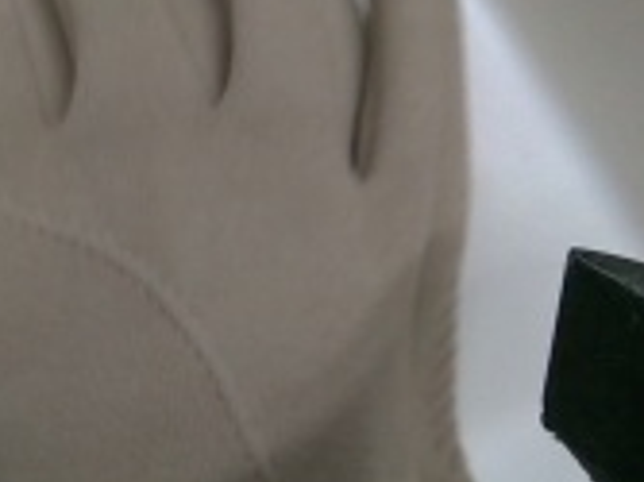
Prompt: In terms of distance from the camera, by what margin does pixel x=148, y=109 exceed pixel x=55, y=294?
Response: 2.1 cm

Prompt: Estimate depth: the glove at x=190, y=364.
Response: 9.4 cm

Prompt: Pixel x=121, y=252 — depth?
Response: 9.8 cm

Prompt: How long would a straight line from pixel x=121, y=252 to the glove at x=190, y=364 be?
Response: 1.6 cm

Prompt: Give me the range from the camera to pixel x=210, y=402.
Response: 9.3 cm

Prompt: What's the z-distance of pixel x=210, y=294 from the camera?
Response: 9.9 cm

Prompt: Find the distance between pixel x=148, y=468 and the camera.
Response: 8.8 cm

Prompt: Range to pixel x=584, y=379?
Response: 9.9 cm

